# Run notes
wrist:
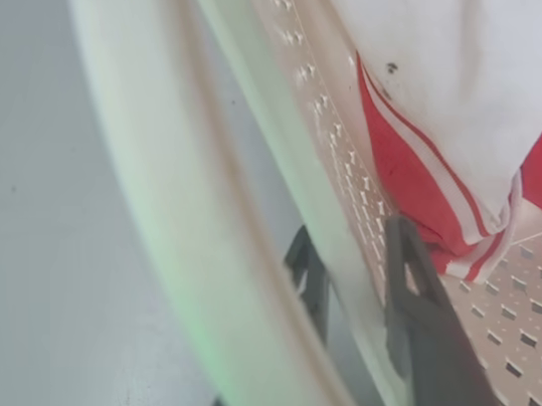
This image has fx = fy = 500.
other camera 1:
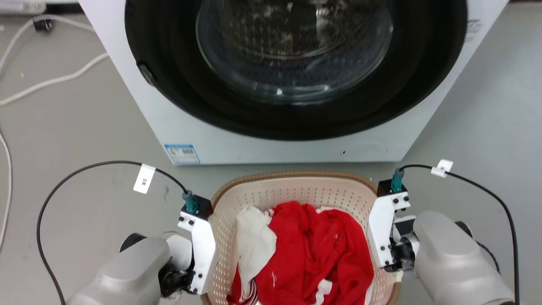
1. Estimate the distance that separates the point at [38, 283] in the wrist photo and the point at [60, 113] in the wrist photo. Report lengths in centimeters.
13.8 centimeters
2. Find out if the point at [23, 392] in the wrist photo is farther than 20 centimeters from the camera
yes
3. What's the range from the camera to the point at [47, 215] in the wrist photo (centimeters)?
43.2 centimeters
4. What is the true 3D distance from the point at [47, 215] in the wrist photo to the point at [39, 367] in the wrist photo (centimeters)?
12.6 centimeters
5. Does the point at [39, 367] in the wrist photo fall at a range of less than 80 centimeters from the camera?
yes
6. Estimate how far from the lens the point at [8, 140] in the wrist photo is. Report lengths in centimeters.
42.5 centimeters
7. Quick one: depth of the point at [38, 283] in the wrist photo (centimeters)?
44.0 centimeters
